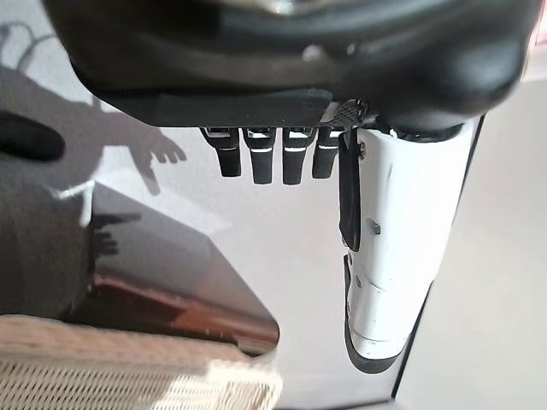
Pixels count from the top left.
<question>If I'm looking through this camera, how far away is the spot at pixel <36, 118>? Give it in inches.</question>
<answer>19.2 in</answer>
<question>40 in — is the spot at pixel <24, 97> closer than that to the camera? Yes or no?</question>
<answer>yes</answer>
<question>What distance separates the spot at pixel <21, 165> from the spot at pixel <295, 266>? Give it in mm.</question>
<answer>711 mm</answer>
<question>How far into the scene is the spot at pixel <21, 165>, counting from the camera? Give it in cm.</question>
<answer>48.5 cm</answer>
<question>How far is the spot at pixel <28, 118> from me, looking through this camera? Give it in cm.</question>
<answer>48.3 cm</answer>
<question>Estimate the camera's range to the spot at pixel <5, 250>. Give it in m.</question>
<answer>0.483 m</answer>
